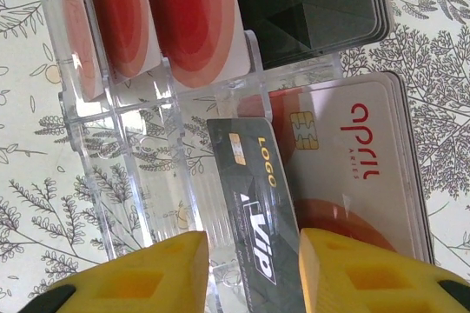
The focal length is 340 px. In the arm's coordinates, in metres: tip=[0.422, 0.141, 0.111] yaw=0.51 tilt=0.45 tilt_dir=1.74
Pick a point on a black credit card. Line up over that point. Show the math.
Black credit card: at (256, 190)
Spot straight below the gripper: (241, 217)
Offset right in the image ≈ 0.004 m
Offset up in the image ≈ 0.011 m
Image right, in the arm's axes = (cos(yaw), sin(yaw)) = (cos(0.51), sin(0.51)) = (0.873, 0.488)
Image up, in the arm's axes = (-sin(yaw), cos(yaw)) = (-0.488, 0.873)
Move = offset right × image right + offset up × image up = 0.004 × (0.873, 0.488) + 0.011 × (-0.488, 0.873) = (-0.002, 0.012) m
New position = tip + move = (0.422, 0.141) + (-0.002, 0.012) = (0.420, 0.153) m
Length of the move = √((-0.002)² + 0.012²) = 0.012 m
Lined up before moving (within 0.02 m)? 0.012 < 0.02, so yes
